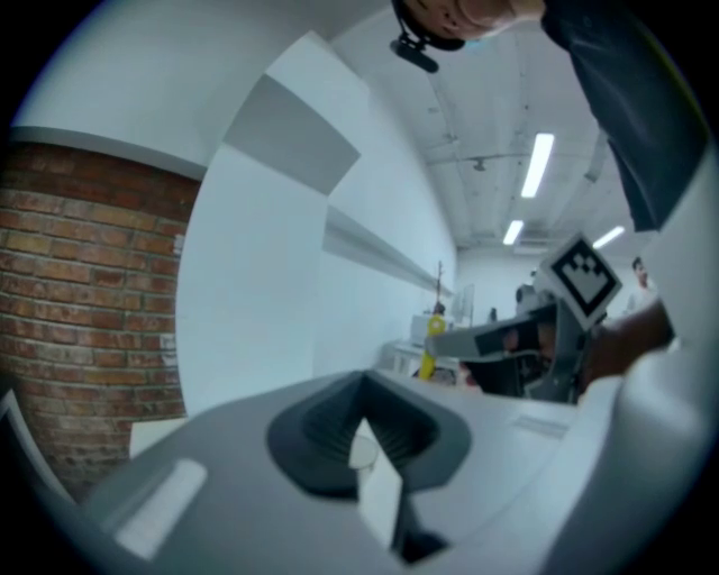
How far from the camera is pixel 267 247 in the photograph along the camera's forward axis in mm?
420

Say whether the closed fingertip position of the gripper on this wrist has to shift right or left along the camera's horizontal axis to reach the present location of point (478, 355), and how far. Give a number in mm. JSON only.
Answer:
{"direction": "right", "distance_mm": 93}

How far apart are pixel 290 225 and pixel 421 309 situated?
6.715 ft

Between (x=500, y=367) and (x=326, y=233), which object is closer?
(x=500, y=367)

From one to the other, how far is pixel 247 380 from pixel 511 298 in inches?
211.52

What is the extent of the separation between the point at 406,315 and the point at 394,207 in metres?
1.069

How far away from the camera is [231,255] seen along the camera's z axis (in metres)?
0.347

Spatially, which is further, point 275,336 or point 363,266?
point 363,266

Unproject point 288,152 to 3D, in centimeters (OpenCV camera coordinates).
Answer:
(-20.5, -38.5, 38.3)

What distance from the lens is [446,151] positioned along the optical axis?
163.0cm

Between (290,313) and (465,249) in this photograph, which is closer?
(290,313)

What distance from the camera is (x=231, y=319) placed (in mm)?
353

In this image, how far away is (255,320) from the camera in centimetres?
40.1

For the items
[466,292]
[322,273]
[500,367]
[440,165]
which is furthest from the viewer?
[466,292]

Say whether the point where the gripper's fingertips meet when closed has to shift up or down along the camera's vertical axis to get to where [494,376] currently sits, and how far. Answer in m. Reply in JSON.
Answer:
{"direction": "down", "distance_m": 0.042}

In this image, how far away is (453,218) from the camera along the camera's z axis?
3.320 m

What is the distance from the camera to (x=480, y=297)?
4113 mm

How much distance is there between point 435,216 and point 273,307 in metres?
2.396

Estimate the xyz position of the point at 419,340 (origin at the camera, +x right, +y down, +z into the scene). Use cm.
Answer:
(44.1, 39.8, 120.6)

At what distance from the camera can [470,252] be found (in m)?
4.579

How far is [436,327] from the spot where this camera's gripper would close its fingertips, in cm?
10.1

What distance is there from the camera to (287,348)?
47.4 centimetres

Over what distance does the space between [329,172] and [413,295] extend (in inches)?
63.94

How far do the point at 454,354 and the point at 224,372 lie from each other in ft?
1.598

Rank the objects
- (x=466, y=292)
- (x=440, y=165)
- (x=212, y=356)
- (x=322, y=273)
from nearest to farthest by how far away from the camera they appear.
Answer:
(x=212, y=356) → (x=322, y=273) → (x=440, y=165) → (x=466, y=292)

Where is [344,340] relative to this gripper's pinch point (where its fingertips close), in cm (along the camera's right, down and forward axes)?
(-10.2, 25.0, 83.2)

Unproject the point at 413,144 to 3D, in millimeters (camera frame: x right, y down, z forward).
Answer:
(587, -1591, 1501)
